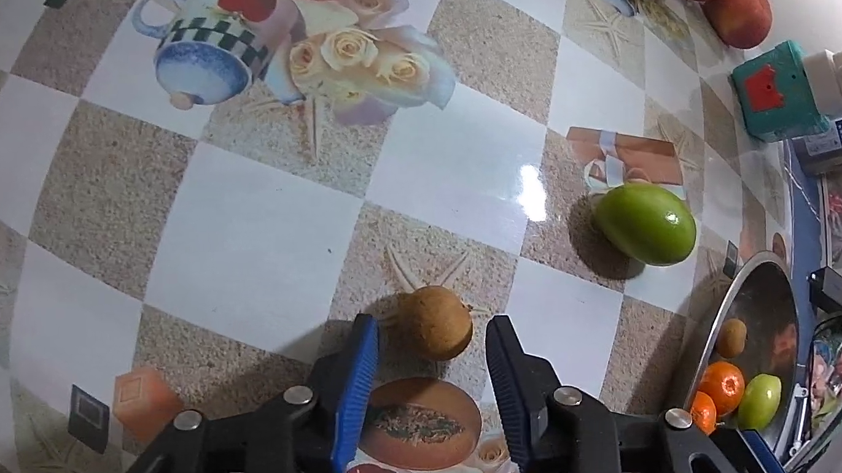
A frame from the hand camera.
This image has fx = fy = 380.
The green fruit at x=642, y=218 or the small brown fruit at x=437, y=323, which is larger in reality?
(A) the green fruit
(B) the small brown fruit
A
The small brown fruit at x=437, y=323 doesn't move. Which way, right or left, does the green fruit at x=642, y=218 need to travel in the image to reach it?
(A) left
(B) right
A
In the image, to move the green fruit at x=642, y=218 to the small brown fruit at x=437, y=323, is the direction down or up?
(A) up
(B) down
B
